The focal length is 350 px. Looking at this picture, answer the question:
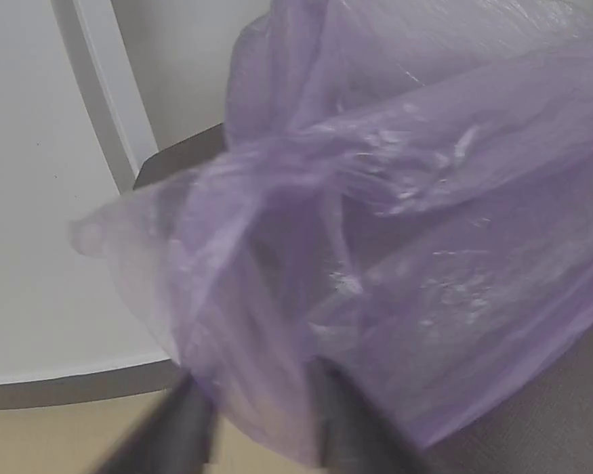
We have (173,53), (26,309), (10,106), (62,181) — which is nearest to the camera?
(10,106)

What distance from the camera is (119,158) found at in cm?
30.5

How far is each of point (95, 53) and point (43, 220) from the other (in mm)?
196

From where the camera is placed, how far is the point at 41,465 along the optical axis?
0.445 m

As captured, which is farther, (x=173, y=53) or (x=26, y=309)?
(x=173, y=53)

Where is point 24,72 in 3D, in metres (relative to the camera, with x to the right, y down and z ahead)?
(-0.234, -0.136, 0.225)

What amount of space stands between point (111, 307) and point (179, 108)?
34.5 cm

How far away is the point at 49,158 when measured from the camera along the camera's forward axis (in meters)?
0.281

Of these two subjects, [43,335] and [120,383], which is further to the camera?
[120,383]

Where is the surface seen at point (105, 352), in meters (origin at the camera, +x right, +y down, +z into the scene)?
(-0.279, 0.182, 0.473)

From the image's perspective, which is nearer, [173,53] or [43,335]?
[43,335]

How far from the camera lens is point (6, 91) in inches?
8.97

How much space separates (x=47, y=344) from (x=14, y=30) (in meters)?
0.424

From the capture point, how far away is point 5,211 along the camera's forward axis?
0.971ft

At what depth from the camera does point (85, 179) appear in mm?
307

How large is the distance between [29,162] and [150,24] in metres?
0.313

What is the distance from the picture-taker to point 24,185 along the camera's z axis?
0.287 m

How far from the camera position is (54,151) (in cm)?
27.9

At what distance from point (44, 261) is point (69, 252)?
1.45 inches

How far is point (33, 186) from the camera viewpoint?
29.2 centimetres

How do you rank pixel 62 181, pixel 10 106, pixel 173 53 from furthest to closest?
pixel 173 53 > pixel 62 181 > pixel 10 106

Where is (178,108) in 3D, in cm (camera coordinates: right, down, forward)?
(-20.1, -21.9, 55.0)

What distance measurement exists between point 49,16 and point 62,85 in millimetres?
62
